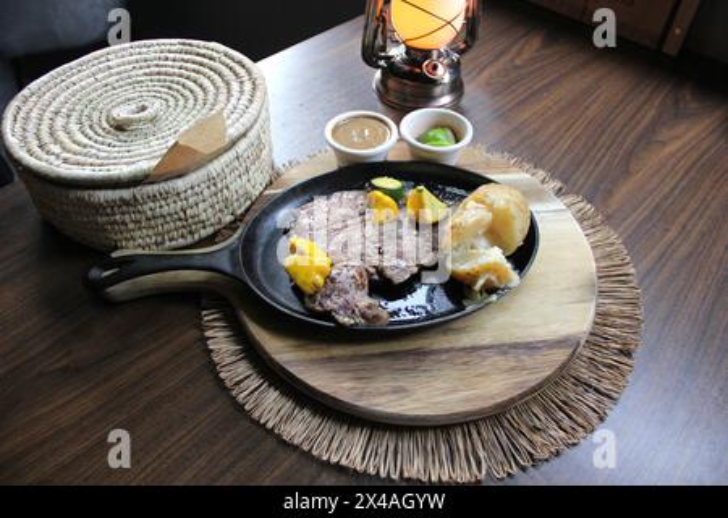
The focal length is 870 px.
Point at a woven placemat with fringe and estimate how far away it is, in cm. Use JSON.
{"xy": [465, 439], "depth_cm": 65.3}
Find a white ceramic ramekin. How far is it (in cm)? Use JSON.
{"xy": [431, 122], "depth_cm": 83.5}
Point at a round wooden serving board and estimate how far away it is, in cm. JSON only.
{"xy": [453, 347], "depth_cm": 69.0}
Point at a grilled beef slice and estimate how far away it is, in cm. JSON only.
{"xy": [359, 253], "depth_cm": 73.3}
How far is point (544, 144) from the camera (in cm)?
88.6
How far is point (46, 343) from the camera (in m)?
0.711
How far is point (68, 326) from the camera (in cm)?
72.2
